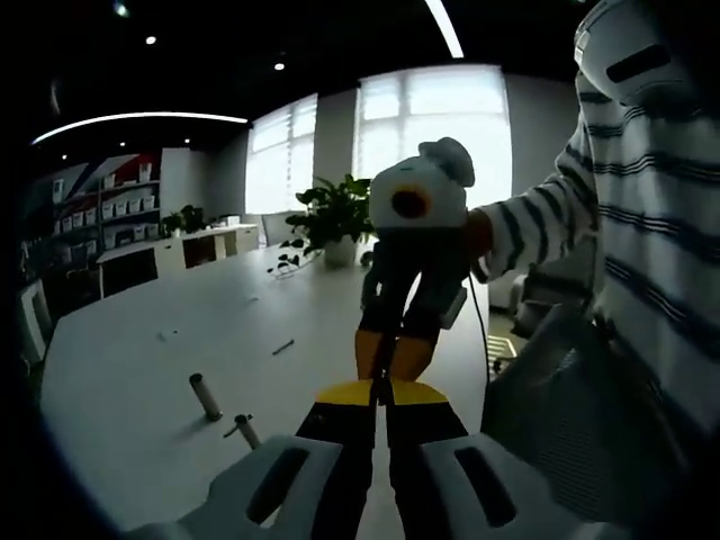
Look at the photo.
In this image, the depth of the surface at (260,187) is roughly 356 cm.
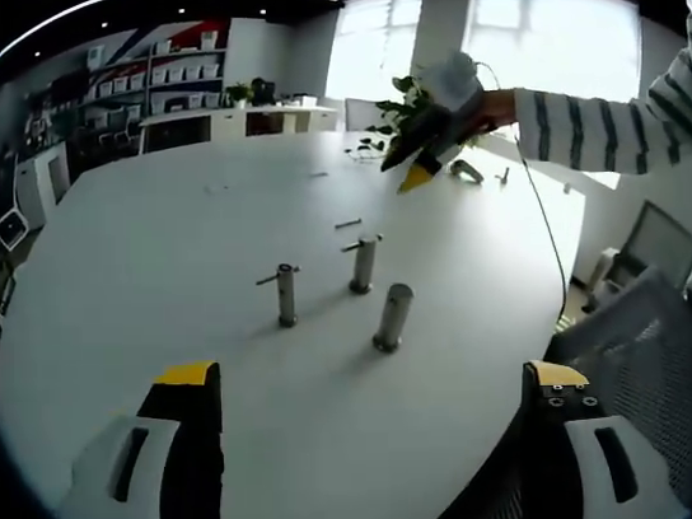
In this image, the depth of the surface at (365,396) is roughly 19 cm.
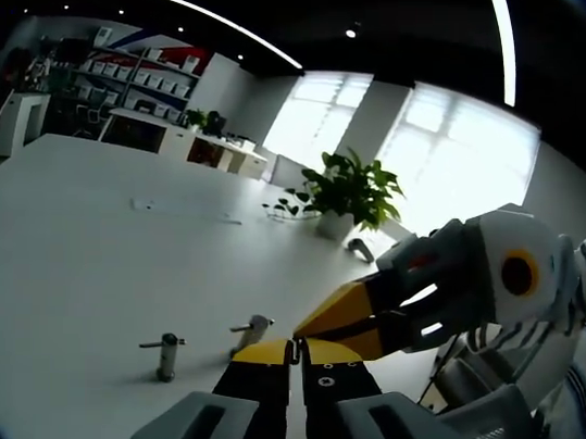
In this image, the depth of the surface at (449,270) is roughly 12 cm.
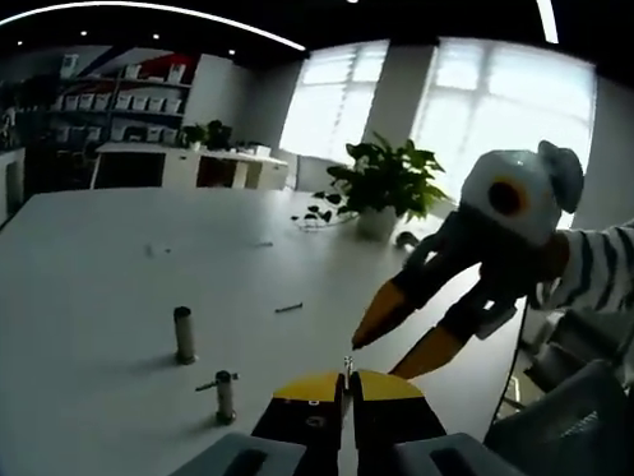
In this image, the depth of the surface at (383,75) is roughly 273 cm.
